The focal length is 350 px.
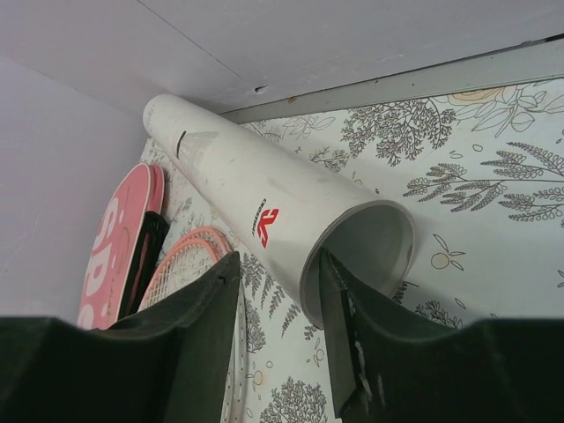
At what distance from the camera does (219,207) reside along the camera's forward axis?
0.702 feet

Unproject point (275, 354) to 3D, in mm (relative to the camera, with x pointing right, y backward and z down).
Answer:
(-5, -226, 91)

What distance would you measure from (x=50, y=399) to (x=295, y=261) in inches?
4.32

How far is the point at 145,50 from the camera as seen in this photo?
1.184 ft

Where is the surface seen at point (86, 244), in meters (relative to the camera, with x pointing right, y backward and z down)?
(-0.363, -0.639, 0.054)

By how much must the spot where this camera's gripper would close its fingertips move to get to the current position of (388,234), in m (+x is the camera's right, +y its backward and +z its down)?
(0.053, -0.019, -0.010)

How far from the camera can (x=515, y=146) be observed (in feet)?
0.51

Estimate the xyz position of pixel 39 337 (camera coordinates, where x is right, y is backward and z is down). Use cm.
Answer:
(-2.3, -3.3, 1.2)

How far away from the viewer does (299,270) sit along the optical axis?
0.14 m

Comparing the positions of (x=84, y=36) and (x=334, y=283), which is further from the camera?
(x=84, y=36)

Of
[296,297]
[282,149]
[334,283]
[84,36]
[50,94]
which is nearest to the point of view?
[334,283]

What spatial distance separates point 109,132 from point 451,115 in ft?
2.05

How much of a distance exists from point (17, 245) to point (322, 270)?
2.105 ft

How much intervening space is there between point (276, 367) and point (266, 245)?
105 mm

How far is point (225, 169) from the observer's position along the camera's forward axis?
21.1 cm

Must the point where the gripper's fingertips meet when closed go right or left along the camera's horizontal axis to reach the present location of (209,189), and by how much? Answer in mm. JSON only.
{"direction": "left", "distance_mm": 46}

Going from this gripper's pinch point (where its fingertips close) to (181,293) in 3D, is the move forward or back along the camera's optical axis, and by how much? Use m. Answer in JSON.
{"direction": "back", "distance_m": 0.052}

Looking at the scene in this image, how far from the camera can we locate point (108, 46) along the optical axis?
15.11 inches

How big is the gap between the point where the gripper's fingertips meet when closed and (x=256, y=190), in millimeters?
43

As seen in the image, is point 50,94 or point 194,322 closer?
point 194,322

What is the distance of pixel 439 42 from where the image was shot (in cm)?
20.2

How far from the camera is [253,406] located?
22.6 centimetres

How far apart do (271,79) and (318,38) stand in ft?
0.29

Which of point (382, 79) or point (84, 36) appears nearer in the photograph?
point (382, 79)

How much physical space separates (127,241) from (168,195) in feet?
0.26

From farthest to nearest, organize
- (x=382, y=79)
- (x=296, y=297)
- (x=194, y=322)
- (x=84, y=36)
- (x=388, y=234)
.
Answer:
(x=84, y=36), (x=382, y=79), (x=388, y=234), (x=296, y=297), (x=194, y=322)

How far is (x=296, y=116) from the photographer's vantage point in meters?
0.30
